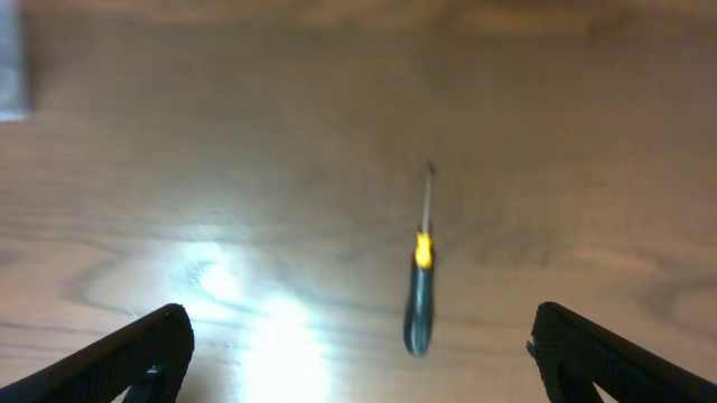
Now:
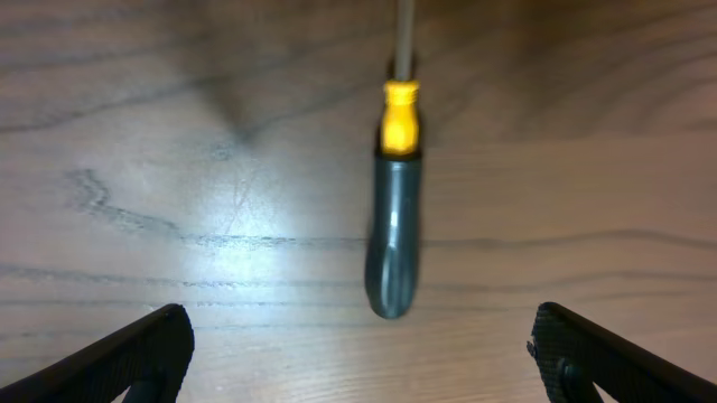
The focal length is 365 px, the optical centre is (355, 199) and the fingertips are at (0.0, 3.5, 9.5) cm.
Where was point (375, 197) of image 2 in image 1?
[411, 286]
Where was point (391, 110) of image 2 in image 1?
[419, 245]
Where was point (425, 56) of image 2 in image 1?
[435, 224]
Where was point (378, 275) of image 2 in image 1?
[409, 328]
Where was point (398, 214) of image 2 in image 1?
[421, 296]
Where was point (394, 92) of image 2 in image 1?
[421, 237]
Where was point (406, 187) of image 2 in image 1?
[425, 282]
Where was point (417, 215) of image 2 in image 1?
[431, 298]
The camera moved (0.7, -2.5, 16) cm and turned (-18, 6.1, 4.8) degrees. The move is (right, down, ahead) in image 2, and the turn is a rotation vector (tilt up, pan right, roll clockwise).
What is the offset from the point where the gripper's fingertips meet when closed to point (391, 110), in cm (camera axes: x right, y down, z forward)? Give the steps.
Same point in image 1: (419, 245)
Lens distortion: small, but the parallax is too slight for a reliable depth
Depth by eye ≈ 11.8 cm
Right of the camera = (x - centre x) * depth / focal length = (391 - 355) * 11.8 / 365 = 1.2 cm
Down from the camera = (y - centre y) * depth / focal length = (110 - 199) * 11.8 / 365 = -2.9 cm
Offset = (right, down, depth) - fingertips = (1.2, -2.9, 11.8) - (0.0, 3.5, 9.5) = (1.2, -6.4, 2.3) cm
If I closed now, would that point be between the fingertips? no
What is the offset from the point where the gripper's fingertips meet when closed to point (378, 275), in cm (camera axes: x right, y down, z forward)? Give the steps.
Same point in image 1: (409, 328)
Lens distortion: small
With the camera's turn undone = (409, 328) rotated by (18, -6.1, -4.8) degrees = (373, 205)
Shift in y = 205 - 275 = -70 px
Pixels from centre = 205 - 199 = 6 px
Depth = (focal length * move down - pixels from centre * move ahead) / shift = (365 * (-2.5) - 6 * 16) / (-70) = (-912.5 - 96) / (-70) = -1008.5 / (-70) = 14.4 cm
Right of the camera = (x - centre x) * depth / focal length = (378 - 355) * 14.4 / 365 = 0.9 cm
Down from the camera = (y - centre y) * depth / focal length = (275 - 199) * 14.4 / 365 = 3.0 cm
Offset = (right, down, depth) - fingertips = (0.9, 3.0, 14.4) - (0.0, 3.5, 9.5) = (0.9, -0.5, 4.9) cm
If I closed now, would that point be between the fingertips? no
